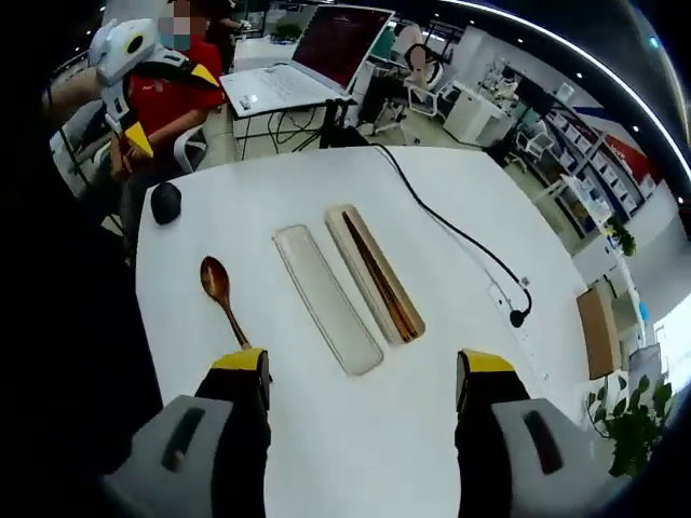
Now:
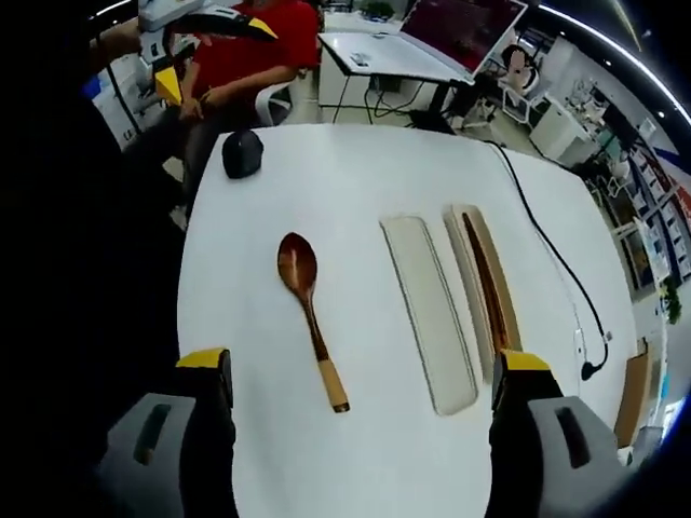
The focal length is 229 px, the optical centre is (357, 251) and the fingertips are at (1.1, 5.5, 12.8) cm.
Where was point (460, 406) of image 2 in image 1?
[368, 367]
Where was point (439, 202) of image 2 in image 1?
[321, 207]
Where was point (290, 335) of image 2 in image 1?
[219, 332]
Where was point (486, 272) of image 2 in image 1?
[369, 256]
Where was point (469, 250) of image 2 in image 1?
[348, 242]
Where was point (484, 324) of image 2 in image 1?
[375, 299]
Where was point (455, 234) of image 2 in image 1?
[334, 231]
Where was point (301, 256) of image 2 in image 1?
[216, 272]
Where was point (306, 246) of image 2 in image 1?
[218, 264]
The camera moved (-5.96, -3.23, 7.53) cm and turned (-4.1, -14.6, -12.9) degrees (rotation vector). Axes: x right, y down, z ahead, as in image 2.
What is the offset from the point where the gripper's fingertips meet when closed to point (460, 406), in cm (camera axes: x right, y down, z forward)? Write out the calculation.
Same point in image 1: (368, 367)
Lens distortion: too large to triangulate
Depth ~ 18.7 cm
Right of the camera ~ 11.1 cm
Down from the camera ~ 16.7 cm
Offset = (right, down, depth) - fingertips = (11.1, 16.7, 18.7) - (1.1, 5.5, 12.8) = (10.0, 11.2, 5.9) cm
Between the fingers? no
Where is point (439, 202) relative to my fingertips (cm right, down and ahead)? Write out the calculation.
Same point in image 1: (321, 207)
Lens distortion: too large to triangulate
Depth ~ 30.9 cm
Right of the camera ~ 11.8 cm
Down from the camera ~ -7.1 cm
Offset = (right, down, depth) - fingertips = (11.8, -7.1, 30.9) - (1.1, 5.5, 12.8) = (10.7, -12.6, 18.1) cm
Between the fingers? no
